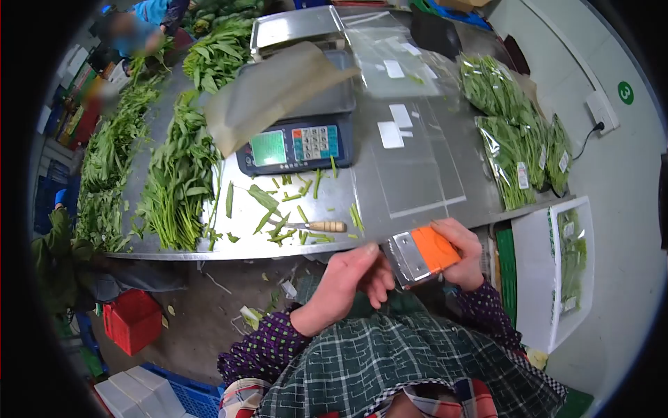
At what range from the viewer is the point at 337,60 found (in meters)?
0.506

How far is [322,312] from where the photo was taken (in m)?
0.227

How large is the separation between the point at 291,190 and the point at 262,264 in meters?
0.942

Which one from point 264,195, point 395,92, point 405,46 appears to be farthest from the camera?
point 405,46

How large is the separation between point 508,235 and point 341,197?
29.03 inches

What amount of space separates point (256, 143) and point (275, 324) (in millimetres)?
439

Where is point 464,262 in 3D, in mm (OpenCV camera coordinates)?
(161, 86, 267)

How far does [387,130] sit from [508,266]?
2.568ft

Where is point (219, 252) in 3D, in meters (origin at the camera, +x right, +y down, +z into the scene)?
(-0.363, 0.138, 0.492)

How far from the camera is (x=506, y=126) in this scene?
60.1cm

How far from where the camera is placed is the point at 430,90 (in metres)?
0.671

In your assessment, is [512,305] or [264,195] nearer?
[264,195]

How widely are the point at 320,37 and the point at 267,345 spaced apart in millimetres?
887

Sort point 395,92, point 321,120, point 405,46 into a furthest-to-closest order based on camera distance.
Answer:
point 405,46
point 395,92
point 321,120

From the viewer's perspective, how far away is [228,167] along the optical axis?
1.846 feet

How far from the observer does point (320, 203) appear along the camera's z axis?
0.554m

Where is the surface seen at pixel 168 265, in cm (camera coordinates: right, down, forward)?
(-142.1, 48.4, 114.6)

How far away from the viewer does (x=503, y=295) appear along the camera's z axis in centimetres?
75.8

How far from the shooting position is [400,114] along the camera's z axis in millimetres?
632

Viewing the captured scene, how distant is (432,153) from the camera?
59.9 cm

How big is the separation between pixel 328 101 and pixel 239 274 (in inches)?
49.59

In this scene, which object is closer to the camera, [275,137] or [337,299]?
[337,299]

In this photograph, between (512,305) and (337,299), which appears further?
(512,305)
